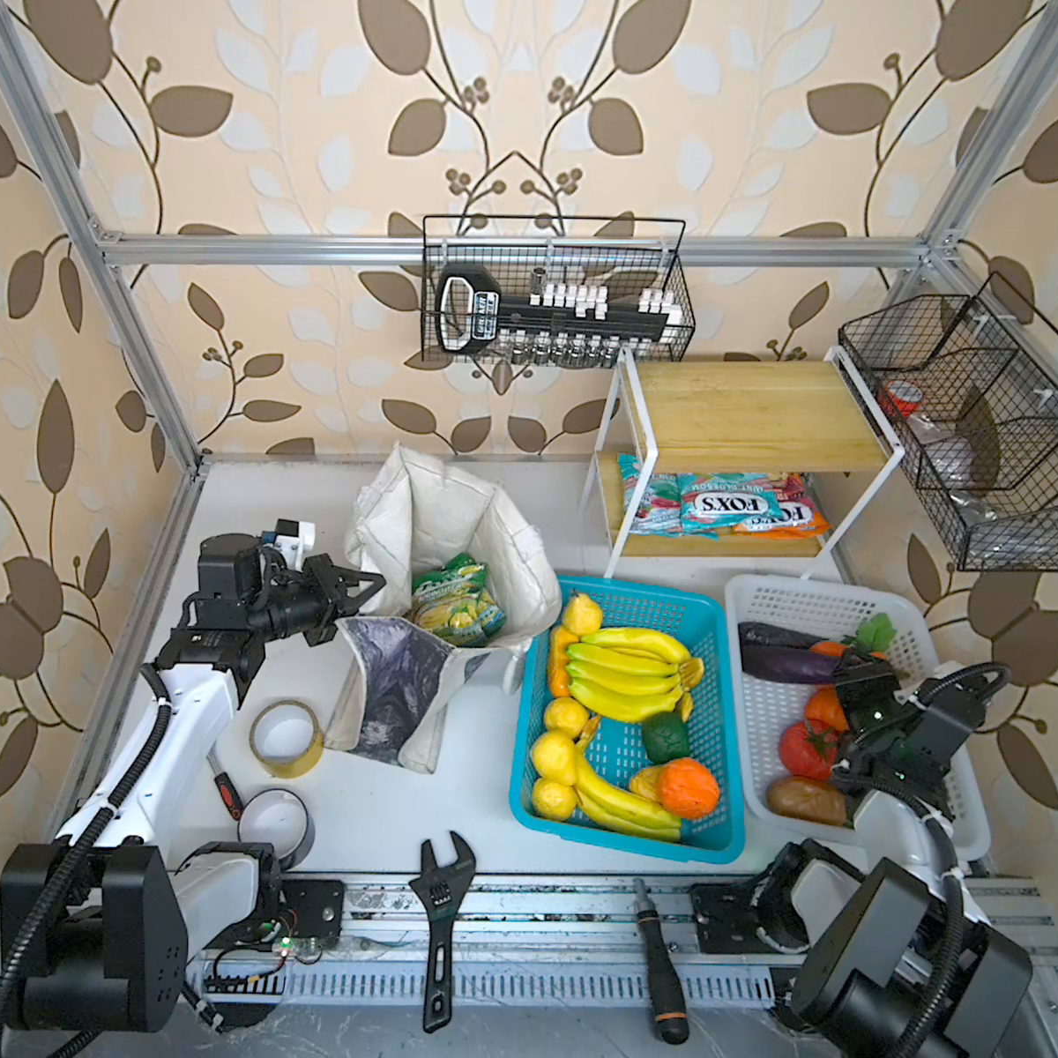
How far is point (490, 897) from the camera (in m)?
0.772
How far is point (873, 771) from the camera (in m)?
0.638
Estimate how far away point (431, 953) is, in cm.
73.0
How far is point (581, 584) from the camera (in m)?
0.928
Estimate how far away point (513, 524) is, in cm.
82.9
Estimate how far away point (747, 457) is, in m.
0.773
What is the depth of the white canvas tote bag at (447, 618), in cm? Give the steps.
Actual size ≈ 40.2 cm
Edge pixels: (432, 766), (462, 469)
Size in the image = √((462 - 432)² + (766 - 469)²) = 299 px
Focal length ≈ 650 px
Distance = focal length × actual size / size in the image = 650 × 40.2 / 299 = 87.4 cm
